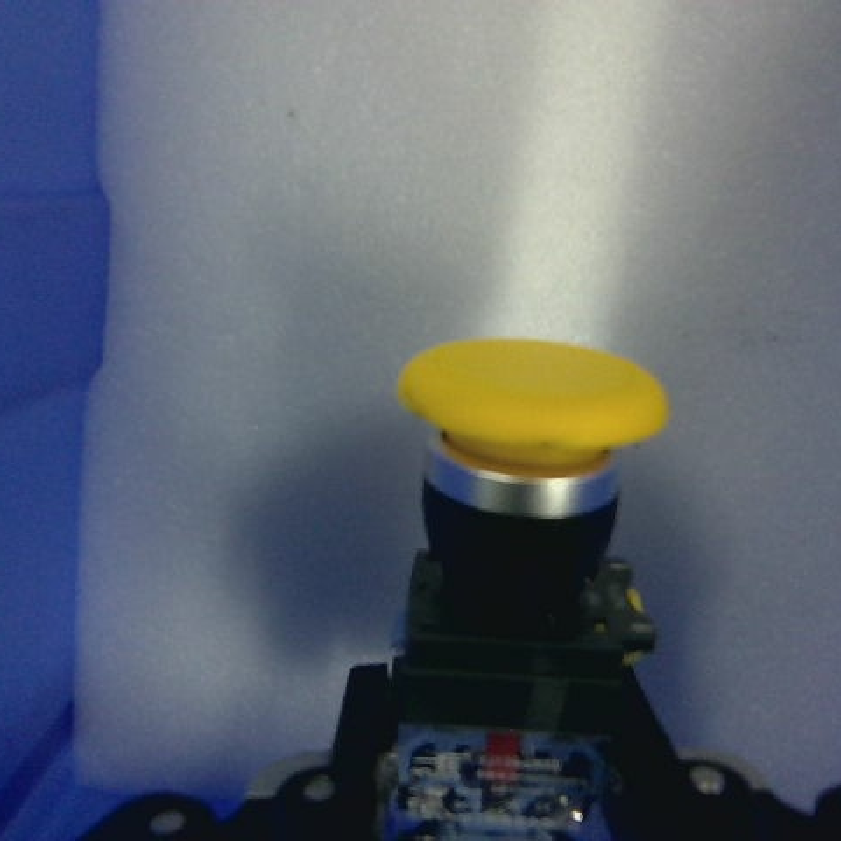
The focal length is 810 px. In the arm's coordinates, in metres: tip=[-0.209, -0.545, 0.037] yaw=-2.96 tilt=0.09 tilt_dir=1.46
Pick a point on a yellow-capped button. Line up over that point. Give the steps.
Yellow-capped button: pixel (533, 403)
Spot straight below the gripper: (485, 672)
Offset right in the image ≈ 0.006 m
Offset up in the image ≈ 0.066 m
Image right, in the arm's axes = (cos(yaw), sin(yaw)) = (cos(-2.96), sin(-2.96)) = (-0.984, -0.181)
Image up, in the arm's axes = (-sin(yaw), cos(yaw)) = (0.181, -0.984)
Move = offset right · image right + offset up · image up = 0.006 · (-0.984, -0.181) + 0.066 · (0.181, -0.984) = (0.006, -0.066) m
Target = tip + move = (-0.209, -0.545) + (0.006, -0.066) = (-0.203, -0.611) m
Distance to move = √(0.006² + (-0.066)²) = 0.066 m
Lined up to begin with (within 0.02 m)? 0.066 ≥ 0.02, so no
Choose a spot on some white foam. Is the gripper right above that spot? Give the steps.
White foam: pixel (731, 193)
Spot straight below the gripper: (485, 672)
Offset right in the image ≈ 0.046 m
Offset up in the image ≈ 0.098 m
Image right, in the arm's axes = (cos(yaw), sin(yaw)) = (cos(-2.96), sin(-2.96)) = (-0.984, -0.181)
Image up, in the arm's axes = (-sin(yaw), cos(yaw)) = (0.181, -0.984)
Move = offset right · image right + offset up · image up = 0.046 · (-0.984, -0.181) + 0.098 · (0.181, -0.984) = (-0.028, -0.105) m
Target = tip + move = (-0.209, -0.545) + (-0.028, -0.105) = (-0.237, -0.650) m
Distance to move = √((-0.028)² + (-0.105)²) = 0.109 m
Lined up (within 0.02 m)? 0.109 ≥ 0.02, so no
